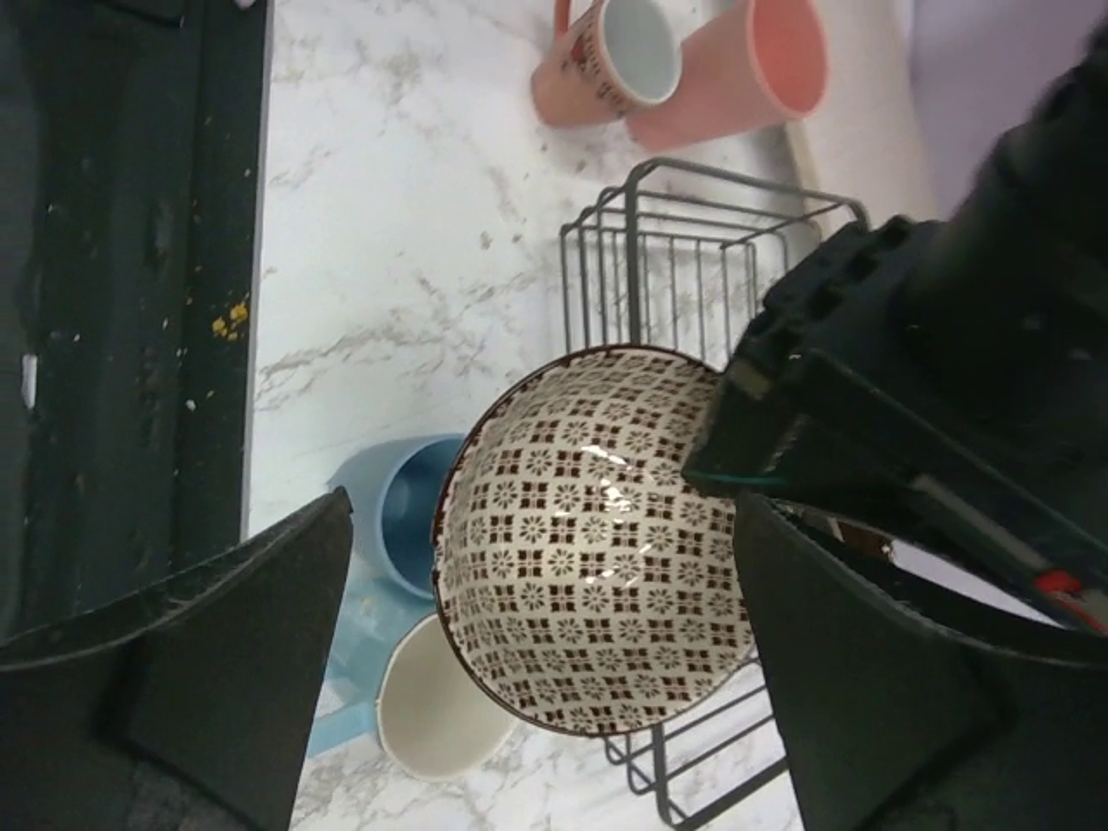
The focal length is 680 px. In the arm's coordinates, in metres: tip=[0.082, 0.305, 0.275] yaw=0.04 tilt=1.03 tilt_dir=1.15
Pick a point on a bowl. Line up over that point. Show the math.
Bowl: at (591, 598)
Going straight down, the gripper lands at: (450, 495)
Offset right in the image ≈ 0.066 m
Offset up in the image ≈ -0.043 m
Image right, in the arm's axes = (cos(yaw), sin(yaw)) = (cos(0.04), sin(0.04)) = (0.999, 0.040)
Image up, in the arm's axes = (-sin(yaw), cos(yaw)) = (-0.040, 0.999)
Move = offset right * image right + offset up * image up = 0.066 * (0.999, 0.040) + (-0.043) * (-0.040, 0.999) = (0.068, -0.040) m
Goal = tip + move = (0.082, 0.305) + (0.068, -0.040) = (0.150, 0.265) m
Length of the move = sqrt(0.068^2 + (-0.040)^2) = 0.079 m
Lined up already (within 0.02 m)? 0.079 >= 0.02, so no
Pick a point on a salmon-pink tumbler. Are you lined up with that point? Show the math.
Salmon-pink tumbler: at (752, 64)
Going straight down, the gripper lands at: (450, 495)
Offset right in the image ≈ 0.256 m
Offset up in the image ≈ 0.236 m
Image right, in the arm's axes = (cos(yaw), sin(yaw)) = (cos(0.04), sin(0.04)) = (0.999, 0.040)
Image up, in the arm's axes = (-sin(yaw), cos(yaw)) = (-0.040, 0.999)
Move = offset right * image right + offset up * image up = 0.256 * (0.999, 0.040) + 0.236 * (-0.040, 0.999) = (0.246, 0.246) m
Goal = tip + move = (0.082, 0.305) + (0.246, 0.246) = (0.328, 0.551) m
Length of the move = sqrt(0.246^2 + 0.246^2) = 0.348 m
Lined up (within 0.02 m)? 0.348 >= 0.02, so no
